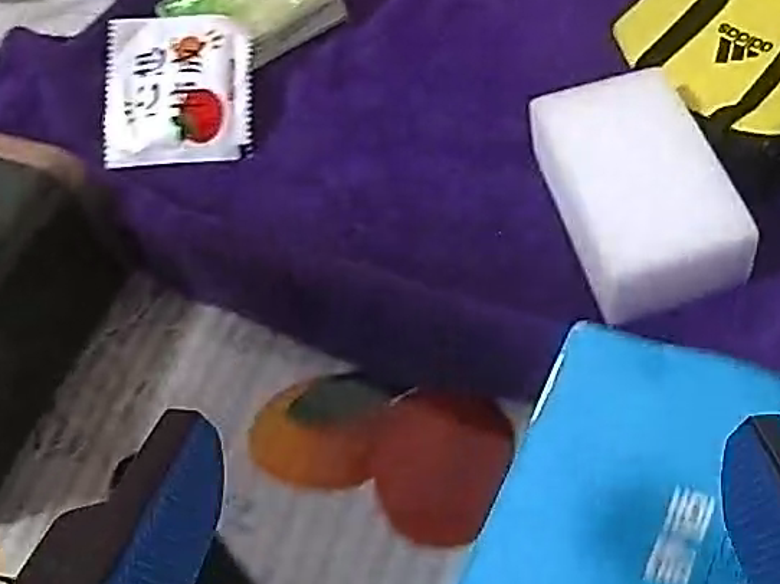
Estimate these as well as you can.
### If the camera rolled a full turn around its lens axis, which side of the image would the white sponge be on, right or left?
right

### If the camera turned away from the white sponge by mistake, from which edge of the view would the white sponge leave, right or left?
right

